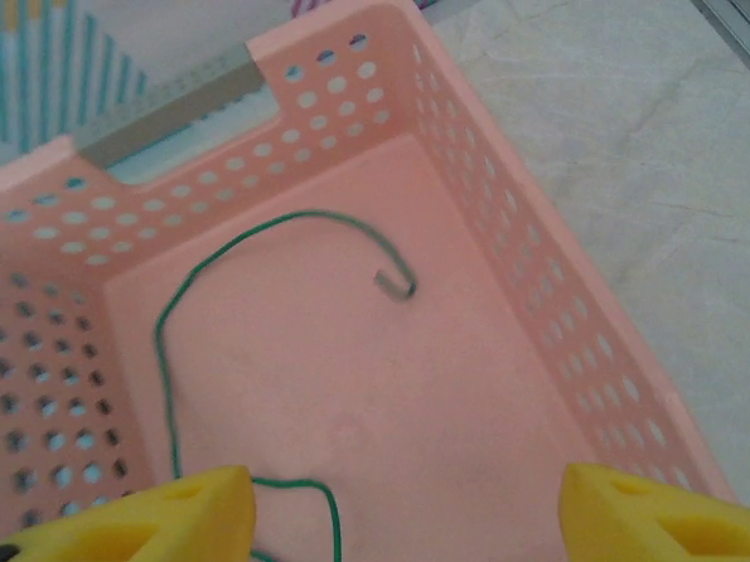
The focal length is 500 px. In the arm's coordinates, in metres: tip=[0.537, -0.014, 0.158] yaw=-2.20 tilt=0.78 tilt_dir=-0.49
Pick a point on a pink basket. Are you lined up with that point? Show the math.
Pink basket: at (444, 406)
Going straight down, the gripper lands at: (447, 473)
Gap right in the image: about 0.000 m
Gap up in the image: about 0.029 m
Image right, in the arm's axes = (cos(yaw), sin(yaw)) = (cos(-2.20), sin(-2.20)) = (-0.589, -0.808)
Image up, in the arm's axes = (-sin(yaw), cos(yaw)) = (0.808, -0.589)
Move = gap right * image right + gap up * image up = 0.000 * (-0.589, -0.808) + 0.029 * (0.808, -0.589) = (0.023, -0.017) m
Goal = tip + move = (0.537, -0.014) + (0.023, -0.017) = (0.560, -0.031) m
Length of the move = sqrt(0.023^2 + (-0.017)^2) = 0.029 m
Lined up (within 0.02 m)? 0.029 >= 0.02, so no
